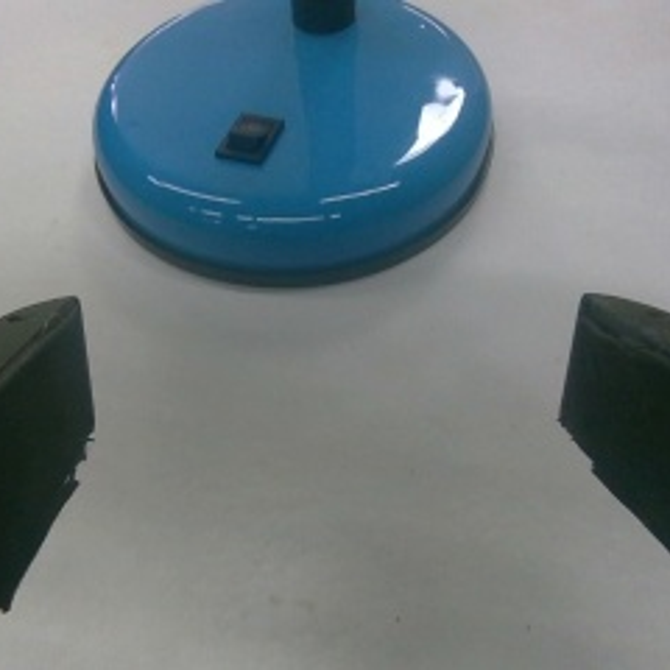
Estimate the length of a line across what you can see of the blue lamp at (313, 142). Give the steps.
True size ≈ 12.6 cm
Edge pixels: (96, 142), (489, 142)
Size in pixels = 489 - 96 = 393 px
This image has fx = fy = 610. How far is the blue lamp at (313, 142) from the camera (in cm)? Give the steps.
Distance = focal length × true size / size in pixels = 610 × 12.6 / 393 = 19.6 cm
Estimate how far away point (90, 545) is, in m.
0.143
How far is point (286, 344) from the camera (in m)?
0.172
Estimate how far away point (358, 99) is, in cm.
19.7
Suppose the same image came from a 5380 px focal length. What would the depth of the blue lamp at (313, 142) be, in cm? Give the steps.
Distance = focal length × true size / size in pixels = 5380 × 12.6 / 393 = 172.5 cm
